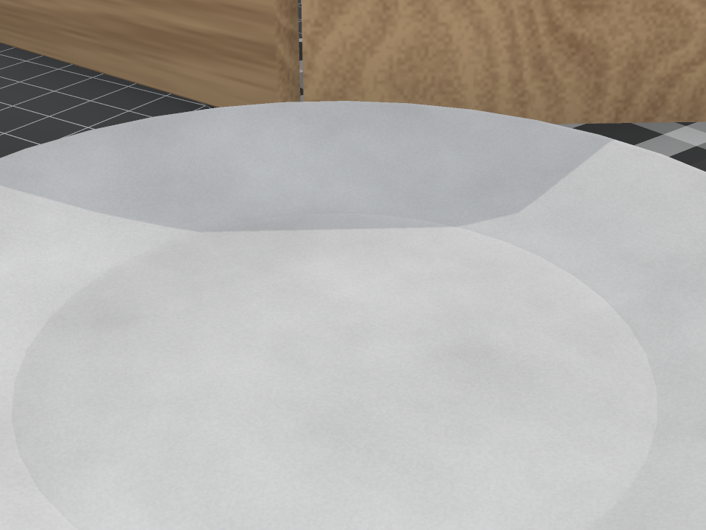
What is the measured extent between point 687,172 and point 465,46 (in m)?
0.111

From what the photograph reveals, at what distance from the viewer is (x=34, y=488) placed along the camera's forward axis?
0.183 meters

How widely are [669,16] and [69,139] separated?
0.746 feet

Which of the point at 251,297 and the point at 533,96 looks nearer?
the point at 251,297

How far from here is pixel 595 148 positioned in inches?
11.70

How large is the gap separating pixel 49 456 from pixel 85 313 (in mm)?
55

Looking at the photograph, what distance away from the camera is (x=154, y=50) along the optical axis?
0.388 metres

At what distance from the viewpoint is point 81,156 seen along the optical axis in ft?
0.959

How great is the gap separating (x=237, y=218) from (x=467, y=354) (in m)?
0.096

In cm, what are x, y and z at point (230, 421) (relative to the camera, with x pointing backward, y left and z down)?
(-20.1, 2.7, 3.4)

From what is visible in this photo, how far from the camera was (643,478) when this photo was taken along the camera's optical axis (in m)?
0.186

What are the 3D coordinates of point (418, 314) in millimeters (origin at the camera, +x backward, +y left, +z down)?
(-239, -17, 13)

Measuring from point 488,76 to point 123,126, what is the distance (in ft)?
0.470

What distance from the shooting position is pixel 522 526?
17.5 centimetres

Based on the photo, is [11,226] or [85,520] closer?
[85,520]

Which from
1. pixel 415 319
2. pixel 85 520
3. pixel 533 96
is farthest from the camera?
pixel 533 96

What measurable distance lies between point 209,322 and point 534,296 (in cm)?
8.7

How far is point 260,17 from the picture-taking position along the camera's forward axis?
1.128 ft

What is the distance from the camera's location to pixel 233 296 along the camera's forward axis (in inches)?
9.72

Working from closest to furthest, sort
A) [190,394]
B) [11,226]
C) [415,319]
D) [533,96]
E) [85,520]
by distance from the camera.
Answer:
[85,520] < [190,394] < [415,319] < [11,226] < [533,96]

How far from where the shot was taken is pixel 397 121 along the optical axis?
0.320 metres

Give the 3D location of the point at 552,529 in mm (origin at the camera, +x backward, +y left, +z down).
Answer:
(-174, -38, 50)
